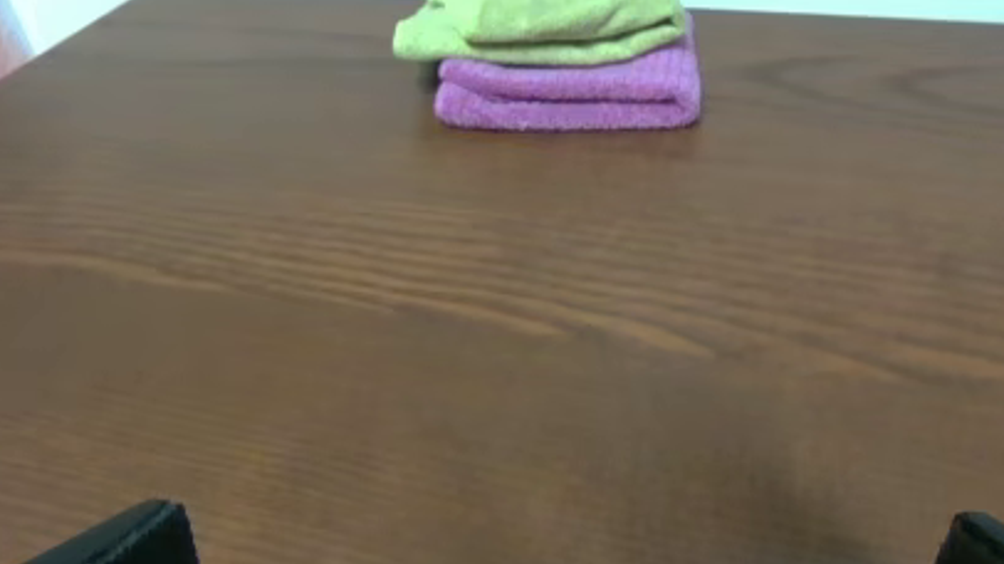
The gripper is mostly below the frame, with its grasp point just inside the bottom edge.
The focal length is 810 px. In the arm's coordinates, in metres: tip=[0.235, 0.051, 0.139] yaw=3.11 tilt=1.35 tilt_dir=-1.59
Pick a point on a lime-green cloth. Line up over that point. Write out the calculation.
Lime-green cloth: pixel (570, 1)
Spot straight below the gripper: below the image
Error right in the image ≈ 0.003 m
Error up in the image ≈ 0.415 m
Image right, in the arm's axes = (cos(yaw), sin(yaw)) = (cos(3.11), sin(3.11)) = (-1.000, 0.032)
Image up, in the arm's axes = (-sin(yaw), cos(yaw)) = (-0.032, -1.000)
Move = error right × image right + error up × image up = 0.003 × (-1.000, 0.032) + 0.415 × (-0.032, -1.000) = (-0.016, -0.415) m
Goal = tip + move = (0.235, 0.051) + (-0.016, -0.415) = (0.219, -0.364) m
Length of the move = √((-0.016)² + (-0.415)²) = 0.415 m
Lined up already (within 0.02 m)? 0.415 ≥ 0.02, so no
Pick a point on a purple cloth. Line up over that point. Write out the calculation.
Purple cloth: pixel (636, 92)
Spot straight below the gripper: below the image
Error right in the image ≈ 0.039 m
Error up in the image ≈ 0.365 m
Image right, in the arm's axes = (cos(yaw), sin(yaw)) = (cos(3.11), sin(3.11)) = (-1.000, 0.032)
Image up, in the arm's axes = (-sin(yaw), cos(yaw)) = (-0.032, -1.000)
Move = error right × image right + error up × image up = 0.039 × (-1.000, 0.032) + 0.365 × (-0.032, -1.000) = (-0.051, -0.364) m
Goal = tip + move = (0.235, 0.051) + (-0.051, -0.364) = (0.184, -0.313) m
Length of the move = √((-0.051)² + (-0.364)²) = 0.368 m
Lined up already (within 0.02 m)? 0.368 ≥ 0.02, so no
